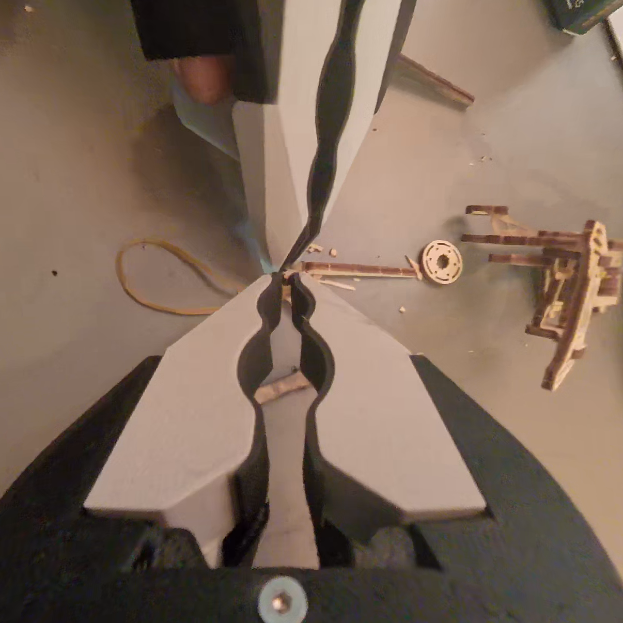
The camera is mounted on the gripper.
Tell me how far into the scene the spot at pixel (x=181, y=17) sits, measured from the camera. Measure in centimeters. About 10.9 centimeters
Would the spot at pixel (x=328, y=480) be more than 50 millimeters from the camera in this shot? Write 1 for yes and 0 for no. 1
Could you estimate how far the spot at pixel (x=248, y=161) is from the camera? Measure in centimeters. About 13.0 centimeters
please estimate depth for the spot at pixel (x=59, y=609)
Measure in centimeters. About 4.7 centimeters
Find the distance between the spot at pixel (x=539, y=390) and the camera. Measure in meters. About 0.206 meters
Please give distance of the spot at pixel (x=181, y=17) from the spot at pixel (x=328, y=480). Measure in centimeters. About 12.0 centimeters
